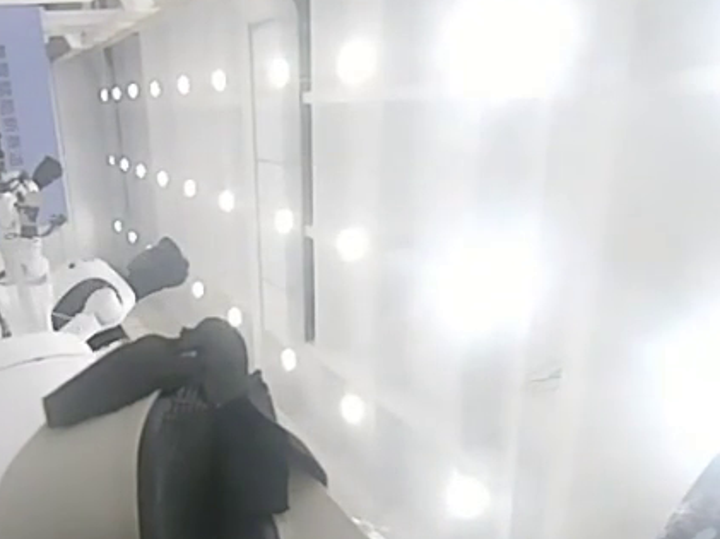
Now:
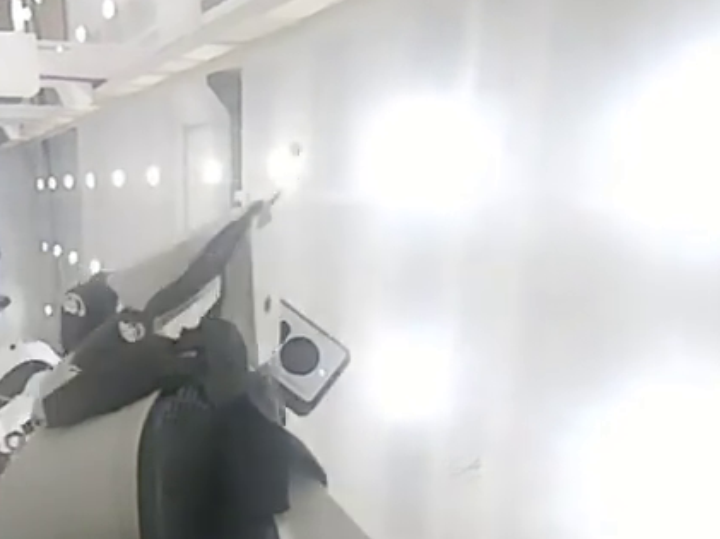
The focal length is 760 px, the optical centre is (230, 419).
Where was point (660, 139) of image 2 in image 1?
out of view
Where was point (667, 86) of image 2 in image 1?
out of view
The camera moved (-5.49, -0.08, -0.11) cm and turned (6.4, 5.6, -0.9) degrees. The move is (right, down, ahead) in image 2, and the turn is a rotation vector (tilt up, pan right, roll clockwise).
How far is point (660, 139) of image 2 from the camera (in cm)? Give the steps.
Match in image 1: out of view, so can't triangulate
Depth by eye ≈ 450.8 cm
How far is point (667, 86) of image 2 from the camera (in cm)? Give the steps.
Match in image 1: out of view, so can't triangulate
Depth by eye ≈ 446.0 cm
